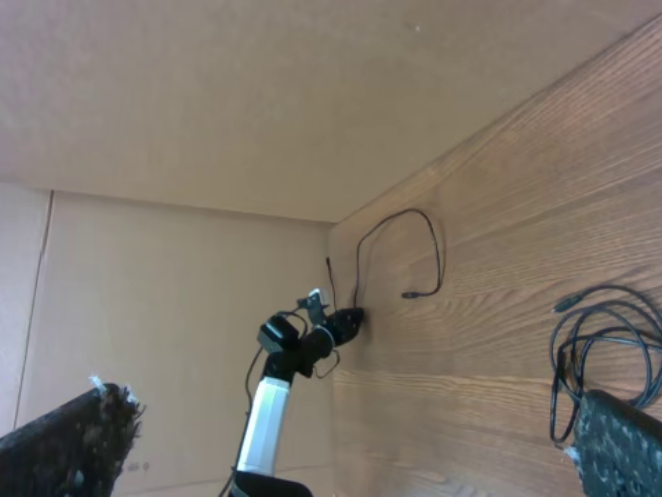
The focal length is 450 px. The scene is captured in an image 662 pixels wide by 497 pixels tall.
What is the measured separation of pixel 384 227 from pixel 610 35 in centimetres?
55.5

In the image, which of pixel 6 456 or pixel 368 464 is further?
pixel 368 464

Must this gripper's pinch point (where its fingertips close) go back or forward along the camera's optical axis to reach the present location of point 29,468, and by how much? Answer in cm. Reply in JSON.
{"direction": "back", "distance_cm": 2.7}

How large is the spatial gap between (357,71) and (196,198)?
558 millimetres

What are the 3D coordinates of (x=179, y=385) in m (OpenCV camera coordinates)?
(-0.330, 0.302, 1.009)

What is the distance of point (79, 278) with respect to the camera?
95.9 centimetres

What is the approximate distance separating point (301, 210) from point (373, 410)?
478 mm

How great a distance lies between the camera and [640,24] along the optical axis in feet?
1.488

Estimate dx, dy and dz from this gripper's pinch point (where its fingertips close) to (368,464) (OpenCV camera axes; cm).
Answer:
(7.6, 42.8, 86.0)

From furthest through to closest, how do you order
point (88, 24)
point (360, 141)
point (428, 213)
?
point (428, 213), point (360, 141), point (88, 24)

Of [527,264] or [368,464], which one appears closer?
[527,264]

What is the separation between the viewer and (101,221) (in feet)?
3.246

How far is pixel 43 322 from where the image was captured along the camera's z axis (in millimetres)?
924

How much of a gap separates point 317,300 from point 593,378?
1.874 feet

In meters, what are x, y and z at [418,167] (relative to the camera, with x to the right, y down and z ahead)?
(0.163, -0.148, 0.817)

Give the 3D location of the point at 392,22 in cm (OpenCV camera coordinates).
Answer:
(6.4, -23.4, 45.9)

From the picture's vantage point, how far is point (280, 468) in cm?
106.4

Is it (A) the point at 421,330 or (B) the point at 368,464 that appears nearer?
(A) the point at 421,330

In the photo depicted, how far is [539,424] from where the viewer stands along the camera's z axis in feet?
1.814

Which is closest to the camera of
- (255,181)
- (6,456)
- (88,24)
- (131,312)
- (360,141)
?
(6,456)

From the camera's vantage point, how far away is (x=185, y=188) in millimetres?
929

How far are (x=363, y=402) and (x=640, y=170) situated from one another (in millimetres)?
738

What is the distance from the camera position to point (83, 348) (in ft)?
3.102

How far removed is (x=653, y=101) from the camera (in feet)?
1.452

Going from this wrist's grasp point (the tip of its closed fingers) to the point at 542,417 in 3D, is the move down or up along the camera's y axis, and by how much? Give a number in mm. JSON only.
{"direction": "down", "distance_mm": 180}

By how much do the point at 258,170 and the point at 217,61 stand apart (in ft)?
1.047

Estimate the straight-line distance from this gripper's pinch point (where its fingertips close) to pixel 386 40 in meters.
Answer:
0.475
